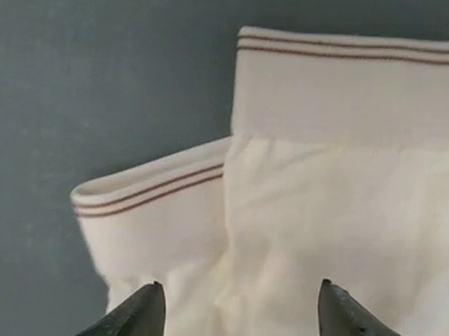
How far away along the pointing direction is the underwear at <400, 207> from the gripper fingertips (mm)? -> roughly 44 millimetres
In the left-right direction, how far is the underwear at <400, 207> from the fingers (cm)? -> right by 5.6 centimetres
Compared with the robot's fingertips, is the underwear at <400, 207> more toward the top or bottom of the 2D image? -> top
